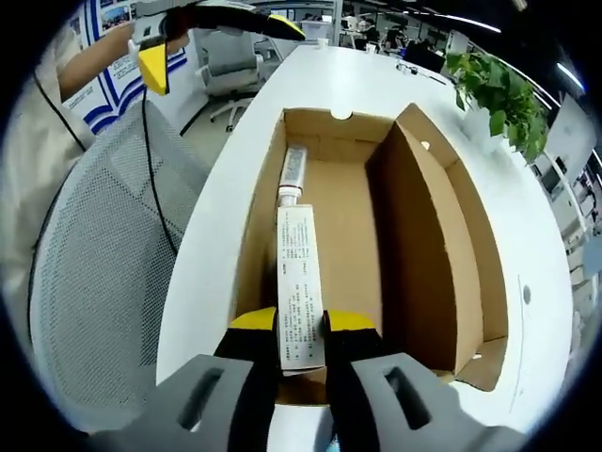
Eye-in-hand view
Of pixel [197, 157] and pixel [307, 314], the one farther from the camera is pixel [197, 157].
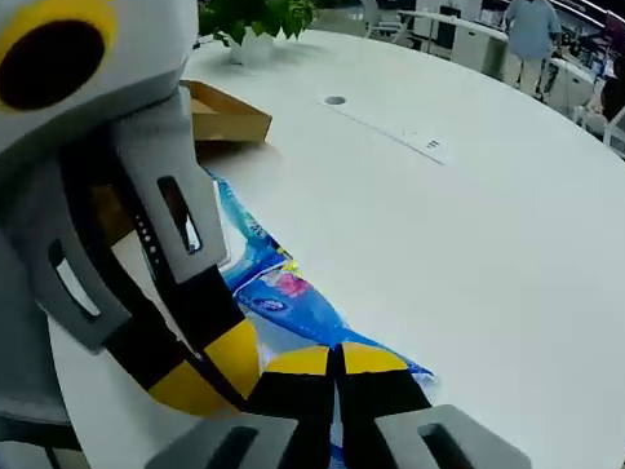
Of pixel [431, 429] and pixel [230, 164], the one farther from the camera is pixel [230, 164].
